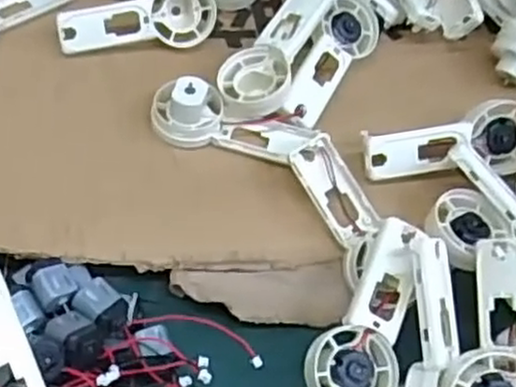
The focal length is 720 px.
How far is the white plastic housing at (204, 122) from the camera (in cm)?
38.9
